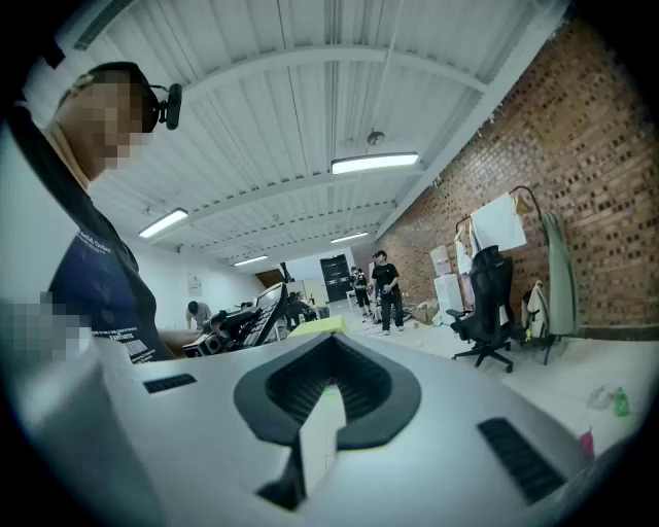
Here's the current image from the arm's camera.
Judging by eye, point [344, 222] is 4.68 meters from the camera.
From the lens, point [189, 210] is about 2.15 meters away.
Looking through the camera, point [431, 289] is about 2.99 meters away.
From where the picture was taken, point [261, 125] is about 1.29 meters away.
Point [441, 238] sits 2.45 meters from the camera.
Comparing how far point [192, 282] and point [464, 331] are from the camera, the nearer is point [464, 331].
The distance of point [189, 210] from point [464, 331] is about 4.23 meters.
The Euclidean distance from point [261, 125] to point [441, 238] measures 3.17 meters.
